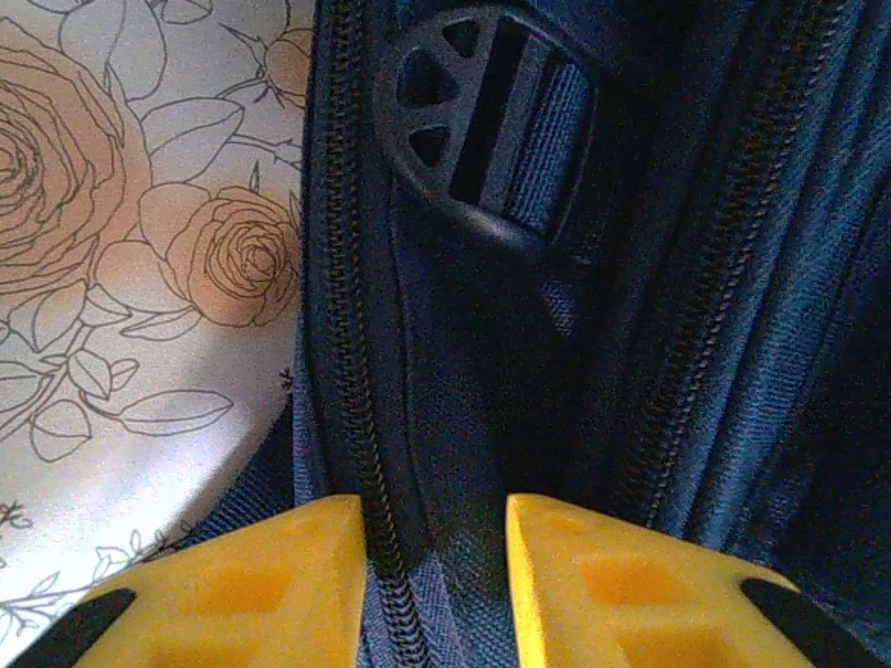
The straight-line distance between the gripper tips and the black strap buckle near (490, 127) is 0.066 metres.
